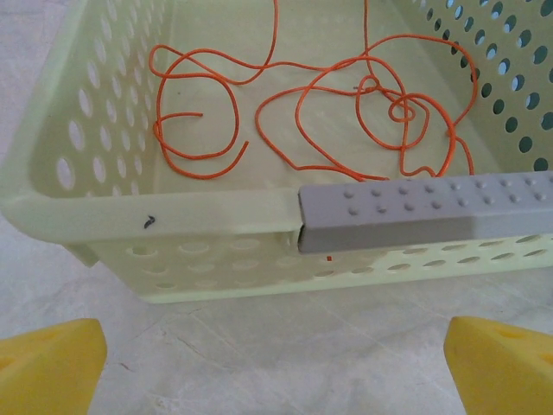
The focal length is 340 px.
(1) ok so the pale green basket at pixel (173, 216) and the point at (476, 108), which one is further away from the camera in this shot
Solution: point at (476, 108)
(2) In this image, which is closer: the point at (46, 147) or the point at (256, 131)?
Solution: point at (46, 147)
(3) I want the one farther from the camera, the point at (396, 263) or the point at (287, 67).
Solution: point at (287, 67)
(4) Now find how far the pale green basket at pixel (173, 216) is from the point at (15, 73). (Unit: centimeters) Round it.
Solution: 24
